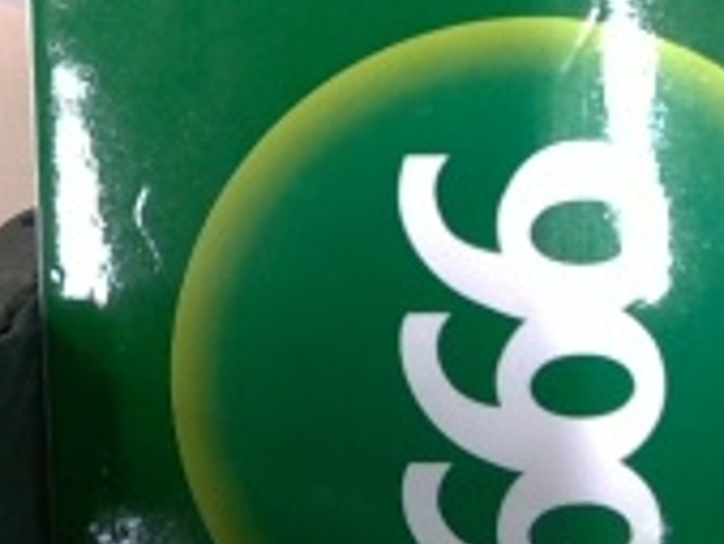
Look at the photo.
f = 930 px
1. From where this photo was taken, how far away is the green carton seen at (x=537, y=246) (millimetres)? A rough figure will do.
The camera is 66 mm from the green carton seen at (x=537, y=246).
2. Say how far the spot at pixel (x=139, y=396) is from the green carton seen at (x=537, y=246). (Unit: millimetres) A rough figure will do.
Roughly 32 mm in a straight line.
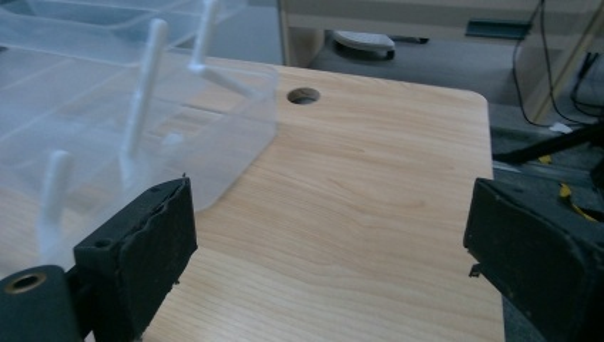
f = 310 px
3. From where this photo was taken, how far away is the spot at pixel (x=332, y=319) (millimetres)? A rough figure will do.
The camera is 223 mm from the spot at pixel (x=332, y=319).
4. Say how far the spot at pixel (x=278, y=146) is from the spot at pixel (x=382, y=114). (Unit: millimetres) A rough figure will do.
Roughly 148 mm in a straight line.
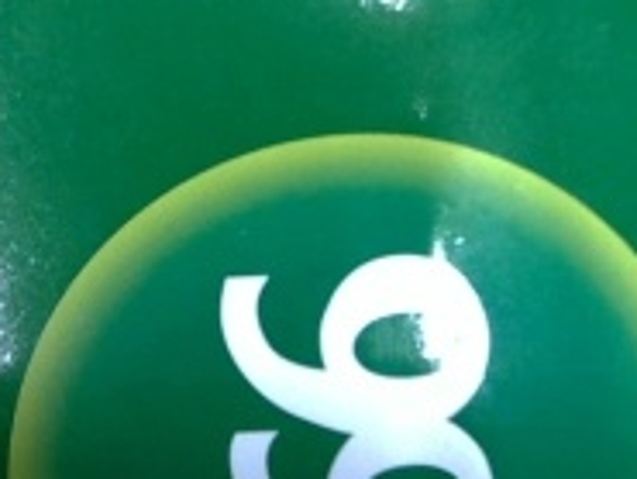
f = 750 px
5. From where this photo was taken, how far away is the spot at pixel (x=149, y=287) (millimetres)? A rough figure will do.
The camera is 59 mm from the spot at pixel (x=149, y=287).
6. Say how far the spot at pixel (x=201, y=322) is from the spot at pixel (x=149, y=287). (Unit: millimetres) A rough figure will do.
Roughly 5 mm in a straight line.
